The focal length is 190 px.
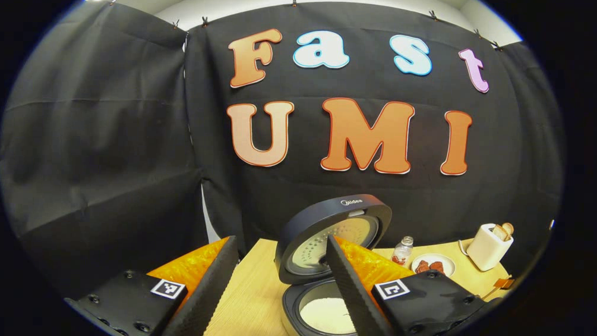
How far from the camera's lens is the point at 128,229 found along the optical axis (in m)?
0.461

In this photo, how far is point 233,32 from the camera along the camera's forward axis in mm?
685

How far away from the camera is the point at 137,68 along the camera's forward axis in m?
0.475

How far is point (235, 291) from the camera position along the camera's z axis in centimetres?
45.8

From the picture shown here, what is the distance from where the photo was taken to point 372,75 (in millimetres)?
618

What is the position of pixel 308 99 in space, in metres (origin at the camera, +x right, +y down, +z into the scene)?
(0.044, -0.299, 0.691)

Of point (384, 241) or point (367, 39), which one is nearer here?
point (367, 39)

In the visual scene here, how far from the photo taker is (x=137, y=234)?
0.499 meters

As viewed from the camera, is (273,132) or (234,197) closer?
(273,132)

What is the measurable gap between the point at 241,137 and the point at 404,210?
80.2 centimetres

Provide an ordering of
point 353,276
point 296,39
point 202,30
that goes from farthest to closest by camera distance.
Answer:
point 202,30, point 296,39, point 353,276

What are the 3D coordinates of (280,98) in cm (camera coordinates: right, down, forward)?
(-6.8, -31.9, 71.7)

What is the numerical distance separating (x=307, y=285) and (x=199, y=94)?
1.009m

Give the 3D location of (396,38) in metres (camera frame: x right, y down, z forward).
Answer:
(0.443, -0.616, 0.546)

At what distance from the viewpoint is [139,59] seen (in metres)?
0.470

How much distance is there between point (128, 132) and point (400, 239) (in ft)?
4.105

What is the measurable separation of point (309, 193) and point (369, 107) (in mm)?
461

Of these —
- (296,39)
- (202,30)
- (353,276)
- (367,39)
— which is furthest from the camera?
(202,30)

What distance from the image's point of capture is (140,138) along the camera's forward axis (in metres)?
0.557

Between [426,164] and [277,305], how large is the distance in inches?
30.47

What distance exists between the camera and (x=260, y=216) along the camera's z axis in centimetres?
93.5

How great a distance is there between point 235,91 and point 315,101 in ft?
1.244
